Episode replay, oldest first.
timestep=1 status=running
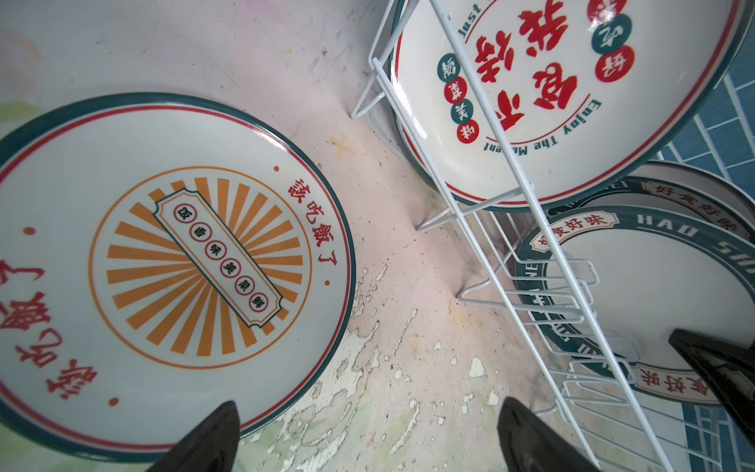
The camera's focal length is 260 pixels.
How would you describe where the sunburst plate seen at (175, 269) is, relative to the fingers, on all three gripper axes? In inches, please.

You'd move 4 in left, 1 in up and 3 in forward.

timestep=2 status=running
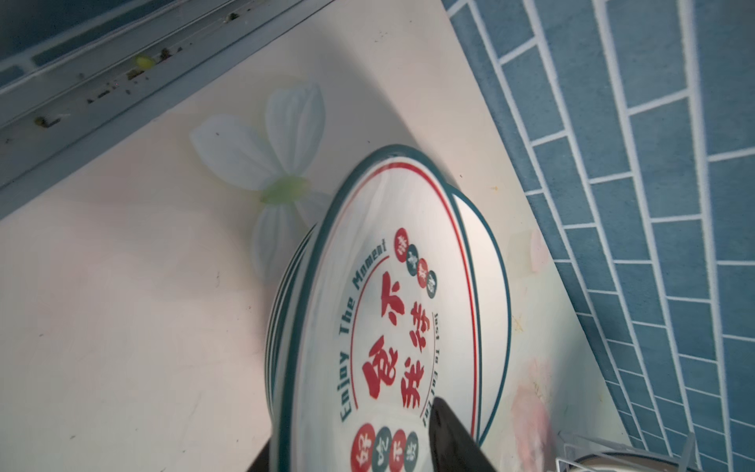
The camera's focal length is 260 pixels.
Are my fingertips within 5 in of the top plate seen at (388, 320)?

Yes.

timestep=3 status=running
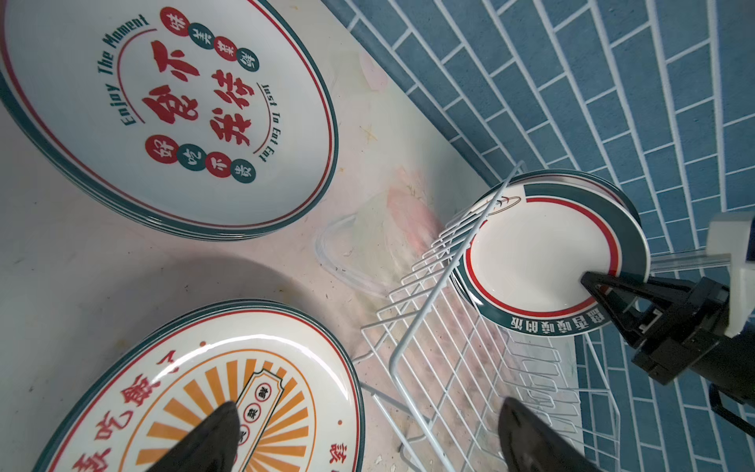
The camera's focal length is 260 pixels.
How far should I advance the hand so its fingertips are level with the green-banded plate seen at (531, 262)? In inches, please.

About 9 in, forward only.

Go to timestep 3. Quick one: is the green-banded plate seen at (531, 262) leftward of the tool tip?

No.

